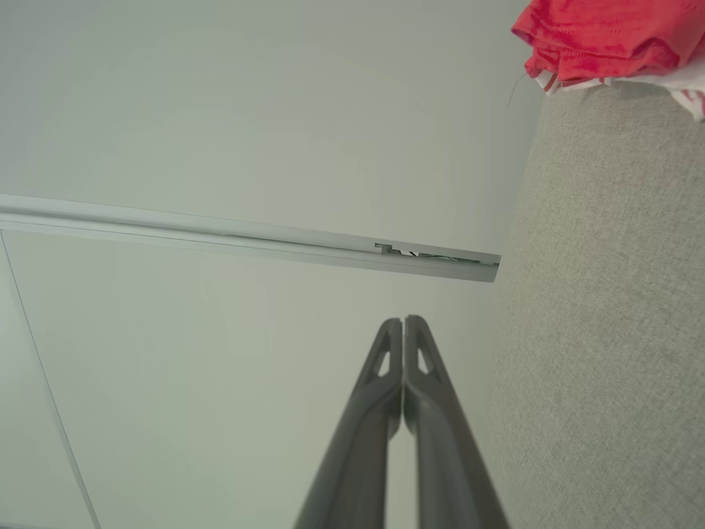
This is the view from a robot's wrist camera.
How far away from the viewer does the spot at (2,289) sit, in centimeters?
75.7
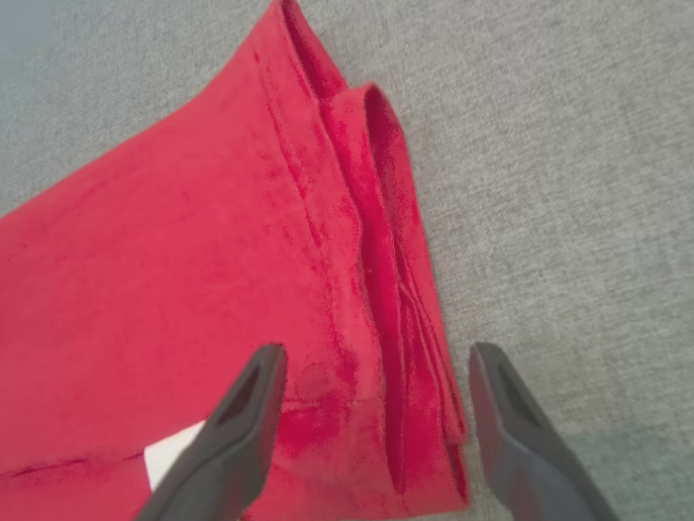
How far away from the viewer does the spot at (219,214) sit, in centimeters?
14.5
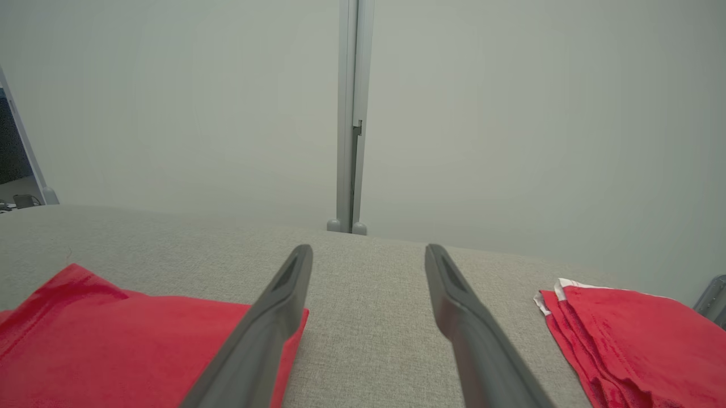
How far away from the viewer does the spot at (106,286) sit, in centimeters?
21.9
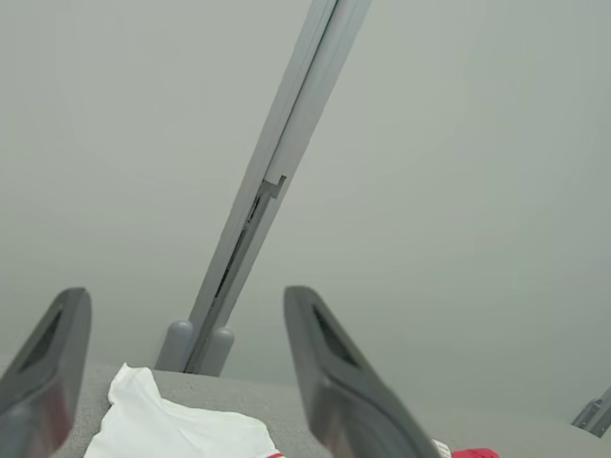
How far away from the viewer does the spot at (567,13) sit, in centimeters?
76.9
